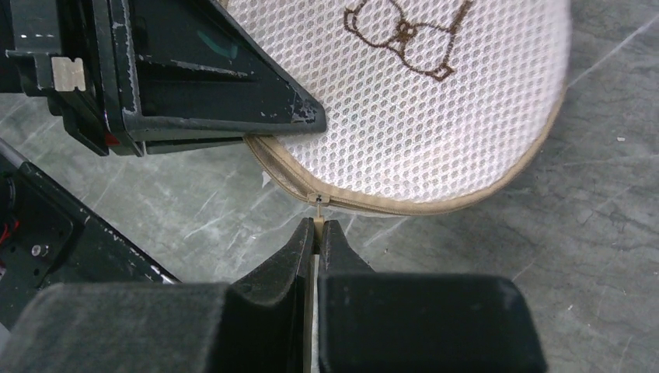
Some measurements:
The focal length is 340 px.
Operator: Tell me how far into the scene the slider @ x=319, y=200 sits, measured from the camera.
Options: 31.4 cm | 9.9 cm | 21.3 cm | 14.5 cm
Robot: 14.5 cm
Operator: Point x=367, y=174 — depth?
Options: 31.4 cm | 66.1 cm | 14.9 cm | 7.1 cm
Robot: 14.9 cm
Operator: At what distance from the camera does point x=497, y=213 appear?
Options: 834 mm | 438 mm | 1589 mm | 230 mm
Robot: 230 mm
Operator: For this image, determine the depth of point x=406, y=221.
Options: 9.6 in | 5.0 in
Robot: 9.6 in
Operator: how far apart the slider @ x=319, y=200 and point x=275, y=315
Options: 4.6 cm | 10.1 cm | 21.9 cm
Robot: 10.1 cm
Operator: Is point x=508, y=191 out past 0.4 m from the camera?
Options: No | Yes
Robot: No
